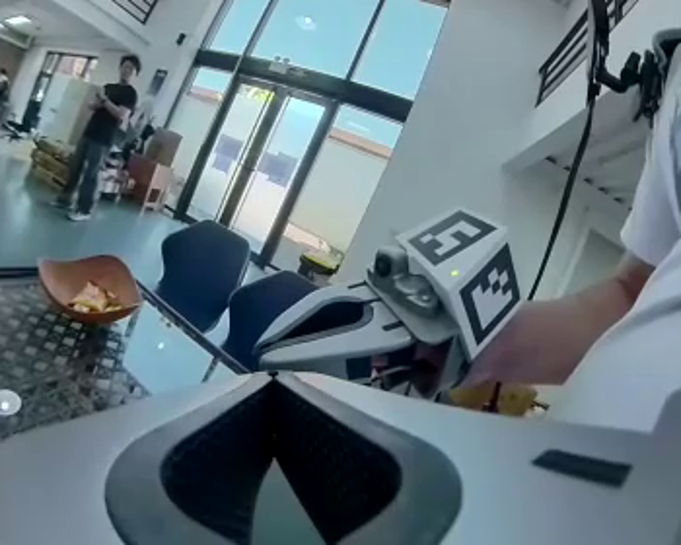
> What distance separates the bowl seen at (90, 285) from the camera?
0.530 meters
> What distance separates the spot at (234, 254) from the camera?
1.245 meters
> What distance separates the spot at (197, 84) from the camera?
3.517 meters
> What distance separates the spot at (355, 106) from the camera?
3.431 meters
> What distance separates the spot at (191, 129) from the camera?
3.610 meters
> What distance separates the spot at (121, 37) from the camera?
2.700 meters
